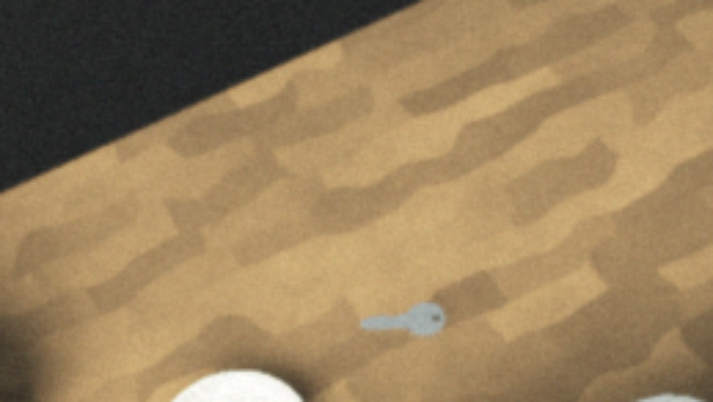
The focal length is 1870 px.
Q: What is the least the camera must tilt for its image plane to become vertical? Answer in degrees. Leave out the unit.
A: 54
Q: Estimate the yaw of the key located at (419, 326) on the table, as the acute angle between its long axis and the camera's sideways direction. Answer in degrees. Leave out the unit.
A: 0
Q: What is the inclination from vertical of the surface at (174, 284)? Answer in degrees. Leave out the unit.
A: 90
